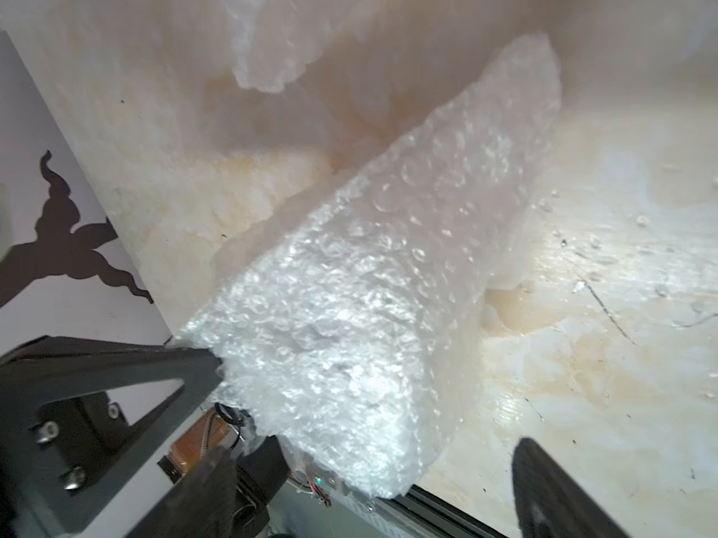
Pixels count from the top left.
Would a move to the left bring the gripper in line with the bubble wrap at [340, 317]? Yes
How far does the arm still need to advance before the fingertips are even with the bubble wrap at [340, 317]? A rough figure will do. 4 centimetres
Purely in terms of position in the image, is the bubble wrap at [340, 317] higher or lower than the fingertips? Higher
